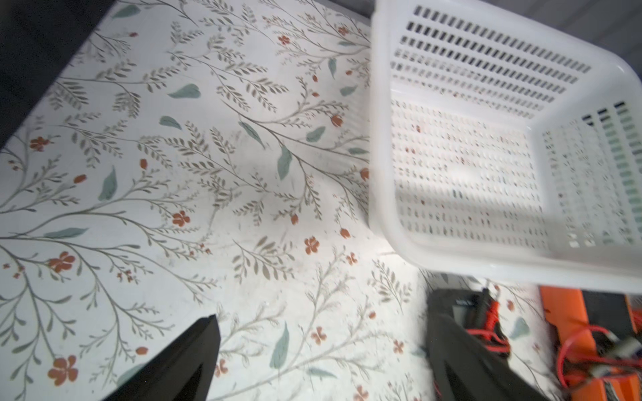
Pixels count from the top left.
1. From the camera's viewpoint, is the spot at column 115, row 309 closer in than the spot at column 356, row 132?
Yes
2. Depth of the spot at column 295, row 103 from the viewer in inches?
11 inches
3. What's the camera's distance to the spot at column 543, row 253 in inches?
12 inches
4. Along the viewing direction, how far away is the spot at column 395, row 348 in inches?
9 inches
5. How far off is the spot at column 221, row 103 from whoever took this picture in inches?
10 inches
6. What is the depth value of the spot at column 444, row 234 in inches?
11 inches
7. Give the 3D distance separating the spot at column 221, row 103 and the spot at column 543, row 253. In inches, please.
17 inches
